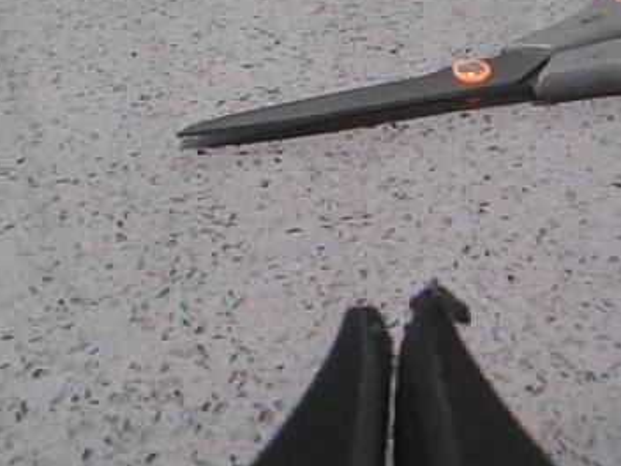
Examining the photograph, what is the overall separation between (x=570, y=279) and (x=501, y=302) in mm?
17

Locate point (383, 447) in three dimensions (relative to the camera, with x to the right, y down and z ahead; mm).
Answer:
(7, 20, 84)

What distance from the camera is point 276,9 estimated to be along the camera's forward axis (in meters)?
0.284

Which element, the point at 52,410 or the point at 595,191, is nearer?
the point at 52,410

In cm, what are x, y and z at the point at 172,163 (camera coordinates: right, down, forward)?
(-3.5, -1.8, 22.3)

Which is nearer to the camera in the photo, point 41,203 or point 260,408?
point 260,408

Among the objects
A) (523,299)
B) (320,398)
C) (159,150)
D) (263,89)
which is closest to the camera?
(320,398)

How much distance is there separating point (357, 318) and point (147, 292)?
0.294ft

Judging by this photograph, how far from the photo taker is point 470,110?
0.769ft

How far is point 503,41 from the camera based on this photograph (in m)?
0.263

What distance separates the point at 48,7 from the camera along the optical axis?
29.0 cm

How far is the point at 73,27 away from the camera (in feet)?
0.919

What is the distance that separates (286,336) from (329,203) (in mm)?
41

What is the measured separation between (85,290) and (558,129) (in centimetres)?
12.4

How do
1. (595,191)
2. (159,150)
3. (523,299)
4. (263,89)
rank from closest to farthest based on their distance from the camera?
(523,299), (595,191), (159,150), (263,89)

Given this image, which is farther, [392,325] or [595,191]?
[595,191]

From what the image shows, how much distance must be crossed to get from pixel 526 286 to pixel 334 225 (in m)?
0.046

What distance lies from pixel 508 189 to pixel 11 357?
11.4 cm

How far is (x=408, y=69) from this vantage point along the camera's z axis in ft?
0.829

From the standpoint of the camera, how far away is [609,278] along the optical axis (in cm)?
18.4

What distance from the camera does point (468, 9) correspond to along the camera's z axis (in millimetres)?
279

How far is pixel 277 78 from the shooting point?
25.1cm

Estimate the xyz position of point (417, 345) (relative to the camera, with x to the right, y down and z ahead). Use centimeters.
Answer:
(1.2, 1.3, 10.2)
